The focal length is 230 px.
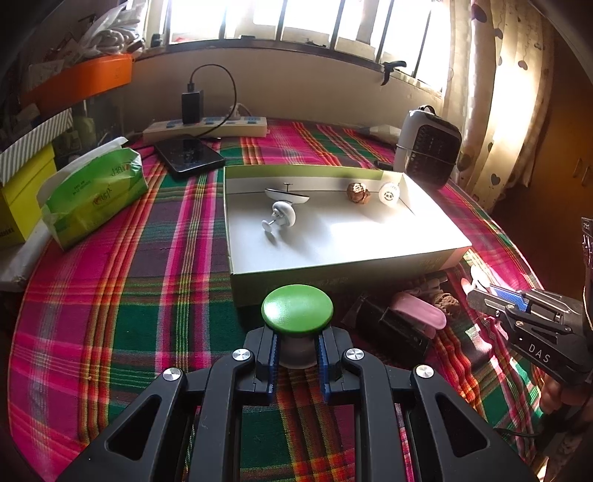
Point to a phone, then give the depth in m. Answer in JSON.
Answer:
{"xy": [189, 156], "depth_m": 0.286}

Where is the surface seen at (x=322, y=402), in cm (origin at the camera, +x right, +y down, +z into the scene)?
(1.6, 9.1, 11.6)

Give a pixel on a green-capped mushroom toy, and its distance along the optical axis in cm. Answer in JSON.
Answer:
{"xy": [297, 312], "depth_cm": 10.1}

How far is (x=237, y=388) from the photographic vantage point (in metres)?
0.065

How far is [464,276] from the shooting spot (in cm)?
21.2

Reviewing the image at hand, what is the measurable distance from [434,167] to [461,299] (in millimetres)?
243

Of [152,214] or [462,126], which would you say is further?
[462,126]

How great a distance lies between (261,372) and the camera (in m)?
0.073

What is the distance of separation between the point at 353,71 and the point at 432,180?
0.381 m

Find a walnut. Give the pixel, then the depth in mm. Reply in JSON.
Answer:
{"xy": [358, 193], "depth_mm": 250}

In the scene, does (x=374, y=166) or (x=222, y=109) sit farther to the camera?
(x=222, y=109)

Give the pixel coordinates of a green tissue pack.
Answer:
[93,193]

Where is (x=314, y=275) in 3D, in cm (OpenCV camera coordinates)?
(1.1, 1.5, 14.2)

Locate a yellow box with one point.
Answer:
[22, 193]

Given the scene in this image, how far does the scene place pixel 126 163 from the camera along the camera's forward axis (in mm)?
197

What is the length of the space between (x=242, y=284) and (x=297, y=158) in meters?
0.269

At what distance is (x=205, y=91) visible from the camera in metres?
0.422

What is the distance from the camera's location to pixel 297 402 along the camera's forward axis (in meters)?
0.114

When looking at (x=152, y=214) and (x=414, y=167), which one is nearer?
(x=152, y=214)

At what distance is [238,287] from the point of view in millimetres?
132

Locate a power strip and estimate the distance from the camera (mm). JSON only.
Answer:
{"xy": [208, 126], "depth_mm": 358}

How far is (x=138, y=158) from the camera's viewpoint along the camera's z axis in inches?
8.06
